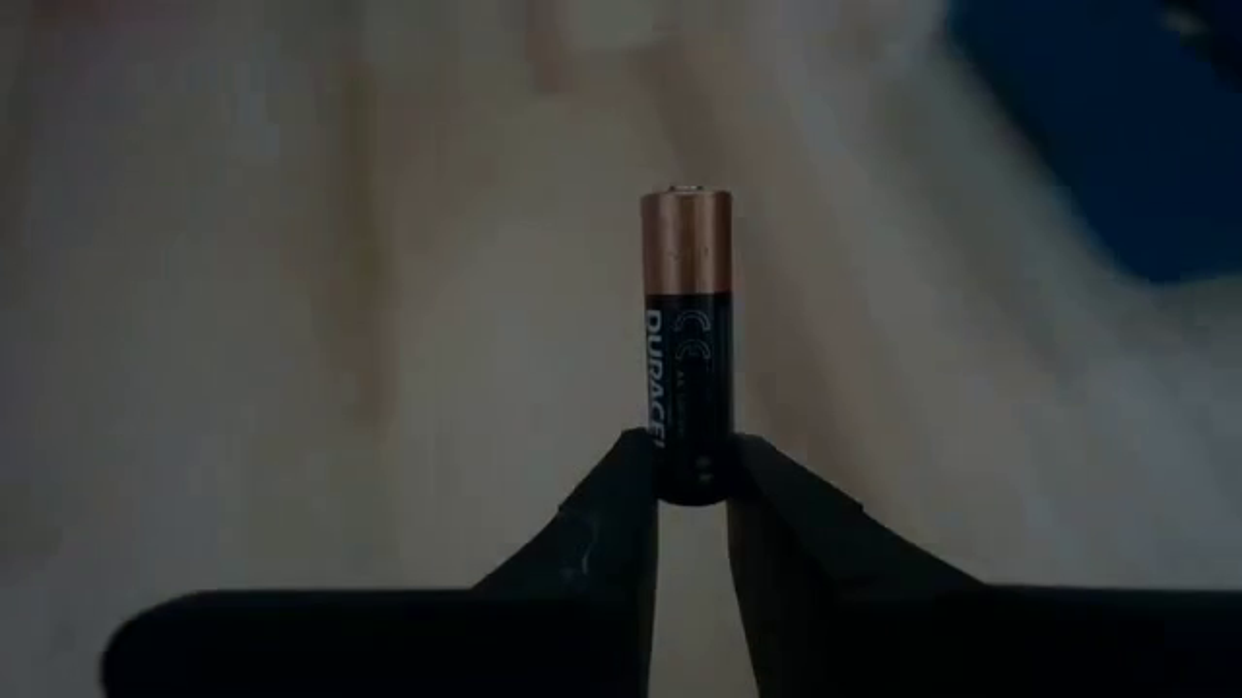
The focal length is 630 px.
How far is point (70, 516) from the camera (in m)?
0.176
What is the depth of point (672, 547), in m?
0.182
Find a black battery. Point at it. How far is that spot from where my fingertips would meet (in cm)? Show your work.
Where the fingertips would meet: pixel (687, 462), depth ≈ 10.9 cm
Black battery: pixel (684, 332), depth ≈ 9.5 cm
Forward = object depth − fingertip depth = 9.5 − 10.9 = -1.4 cm
Right of the fingertips ≈ -0.2 cm
Down from the fingertips ≈ -2.2 cm
Total distance = √(forward² + right² + down²) = √((-1.4)² + (-0.2)² + (-2.2)²) = 2.6 cm
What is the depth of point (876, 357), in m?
0.216
